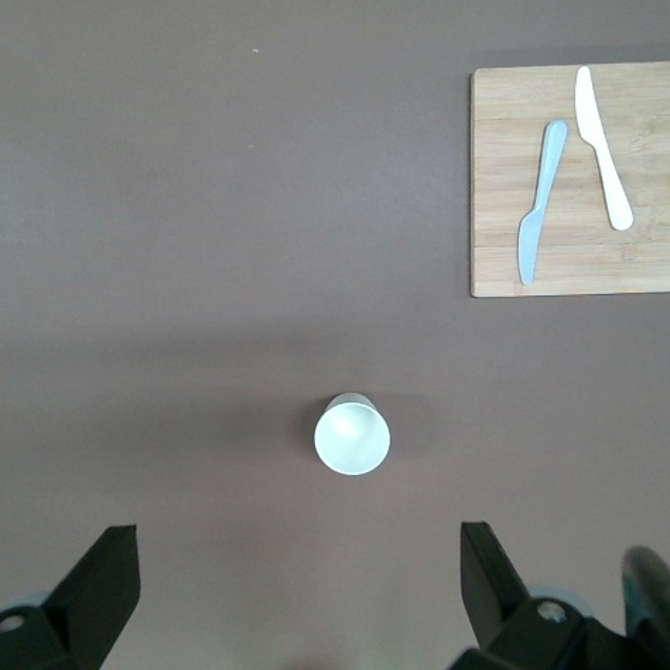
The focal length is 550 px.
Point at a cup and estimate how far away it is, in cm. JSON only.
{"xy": [352, 430], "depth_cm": 57.9}
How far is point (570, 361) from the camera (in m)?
0.62
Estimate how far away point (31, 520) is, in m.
0.66
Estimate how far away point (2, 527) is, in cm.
66.3
